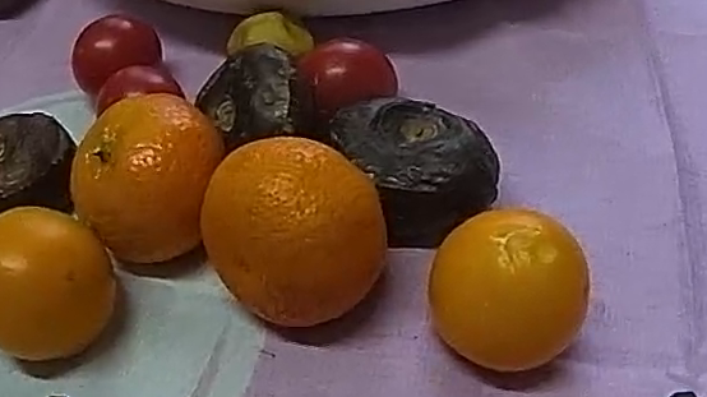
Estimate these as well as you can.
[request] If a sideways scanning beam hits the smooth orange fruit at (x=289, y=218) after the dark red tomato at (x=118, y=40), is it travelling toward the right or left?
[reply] right
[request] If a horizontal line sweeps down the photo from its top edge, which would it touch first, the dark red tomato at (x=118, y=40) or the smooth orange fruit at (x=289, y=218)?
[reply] the dark red tomato
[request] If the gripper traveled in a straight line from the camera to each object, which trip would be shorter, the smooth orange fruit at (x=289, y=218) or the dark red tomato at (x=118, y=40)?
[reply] the smooth orange fruit
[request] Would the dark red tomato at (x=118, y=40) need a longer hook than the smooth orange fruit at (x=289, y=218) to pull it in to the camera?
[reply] yes
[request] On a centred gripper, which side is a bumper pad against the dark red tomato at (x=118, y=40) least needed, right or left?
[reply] right
